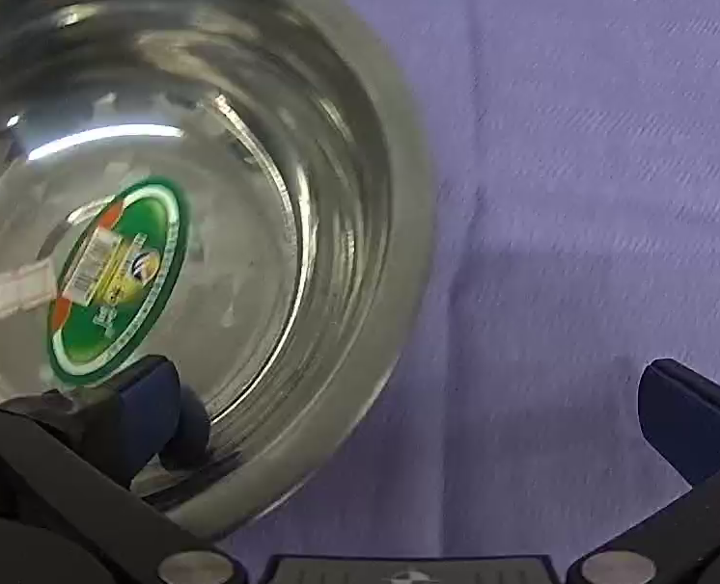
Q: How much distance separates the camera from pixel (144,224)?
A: 14.9 centimeters or so.
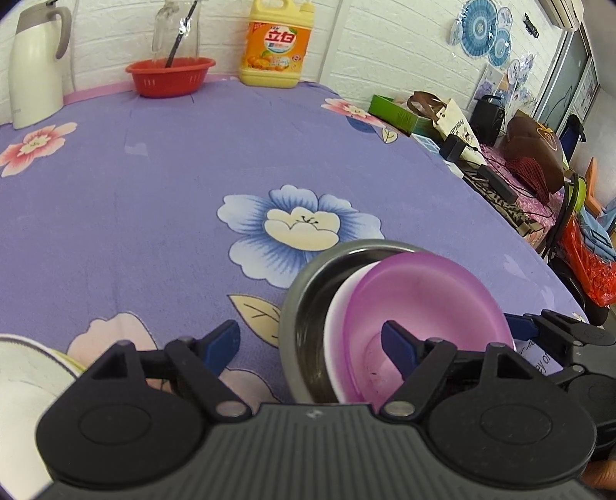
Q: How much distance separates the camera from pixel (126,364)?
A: 7.2 centimeters or so.
